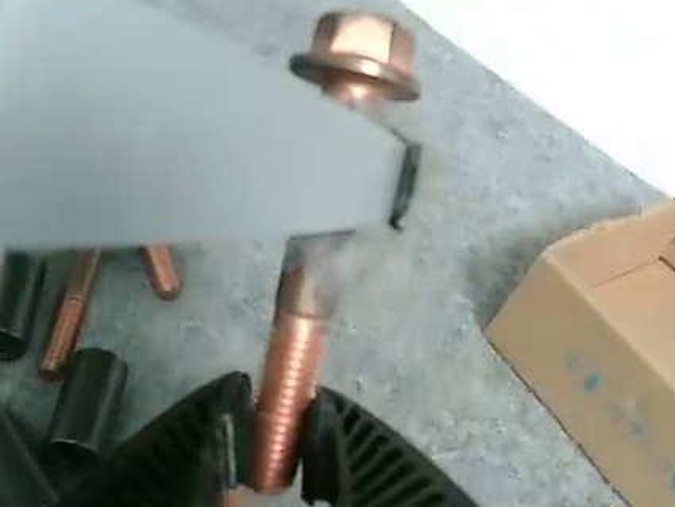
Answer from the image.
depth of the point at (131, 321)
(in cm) Around 24.5 centimeters.
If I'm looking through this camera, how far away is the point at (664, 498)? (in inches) The camera is 9.9 inches from the point at (664, 498).
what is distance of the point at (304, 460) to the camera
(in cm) That's 11.6 centimeters.
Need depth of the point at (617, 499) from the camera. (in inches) 10.4 inches from the camera.
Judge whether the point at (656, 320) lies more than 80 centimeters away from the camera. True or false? False
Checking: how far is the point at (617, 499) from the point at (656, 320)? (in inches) It comes to 4.5 inches.
